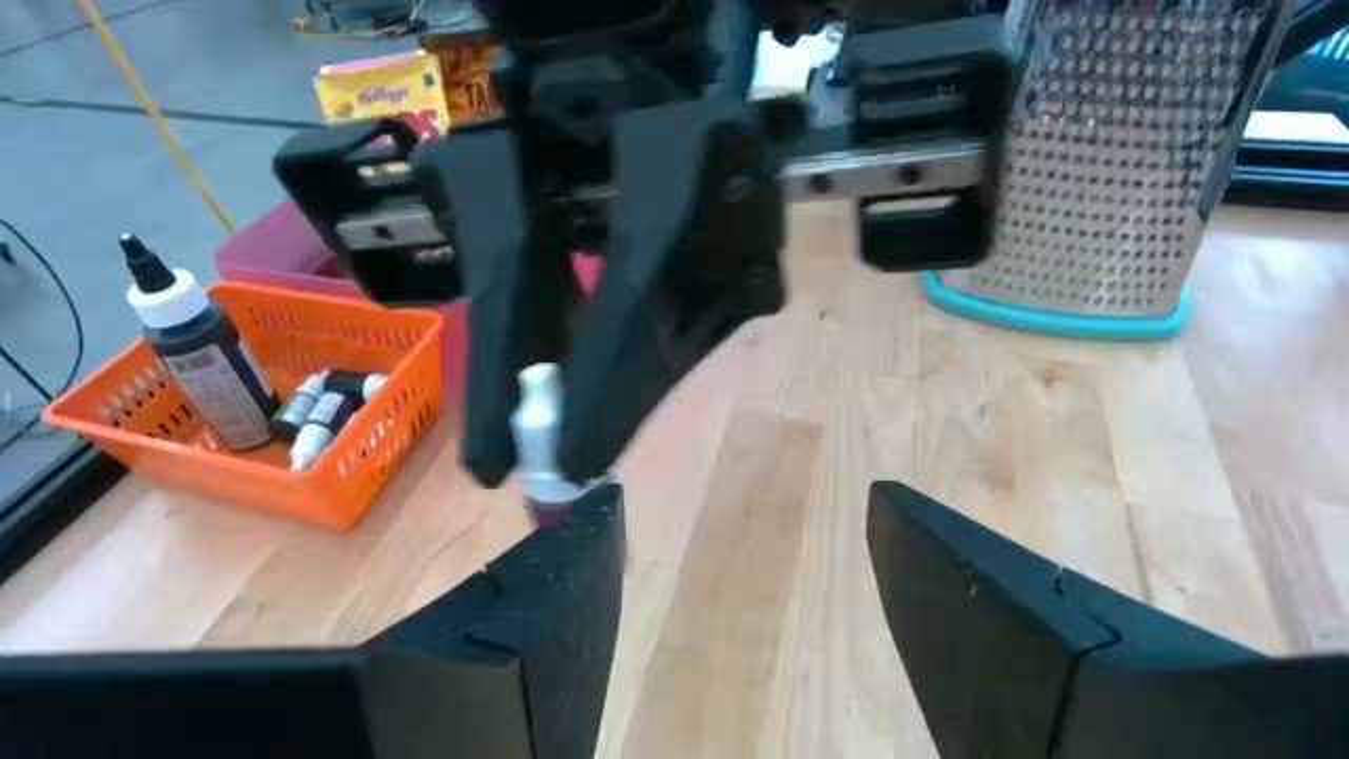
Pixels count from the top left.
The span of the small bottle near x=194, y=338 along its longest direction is 116 mm.
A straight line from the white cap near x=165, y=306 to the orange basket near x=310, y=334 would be 82 mm long.
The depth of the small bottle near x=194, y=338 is 314 mm.
